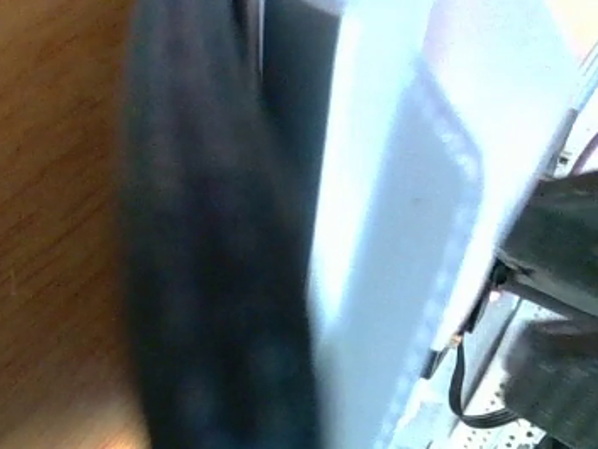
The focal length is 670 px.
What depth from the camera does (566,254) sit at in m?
0.114

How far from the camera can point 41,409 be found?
8.8 cm

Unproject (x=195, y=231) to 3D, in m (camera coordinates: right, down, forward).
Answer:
(-0.010, 0.001, 0.067)

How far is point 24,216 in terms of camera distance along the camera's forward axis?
0.232ft

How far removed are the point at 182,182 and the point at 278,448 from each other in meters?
0.028

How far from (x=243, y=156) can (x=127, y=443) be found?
0.227 ft

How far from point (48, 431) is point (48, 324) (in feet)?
0.065

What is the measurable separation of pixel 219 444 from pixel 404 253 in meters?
0.028

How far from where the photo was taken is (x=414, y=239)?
0.237 feet

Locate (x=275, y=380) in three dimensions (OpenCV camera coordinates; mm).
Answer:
(-2, 15, 64)

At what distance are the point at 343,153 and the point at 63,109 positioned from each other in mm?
30

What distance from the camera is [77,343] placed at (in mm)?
89

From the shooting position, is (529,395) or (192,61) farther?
(529,395)

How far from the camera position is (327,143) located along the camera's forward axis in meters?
0.071

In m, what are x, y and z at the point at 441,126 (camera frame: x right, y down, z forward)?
(0.014, -0.010, 0.067)

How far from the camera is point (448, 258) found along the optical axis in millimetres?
71

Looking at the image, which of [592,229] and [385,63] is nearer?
[385,63]

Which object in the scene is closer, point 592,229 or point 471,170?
point 471,170

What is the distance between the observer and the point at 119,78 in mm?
73

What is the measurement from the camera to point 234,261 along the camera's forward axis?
0.066 m
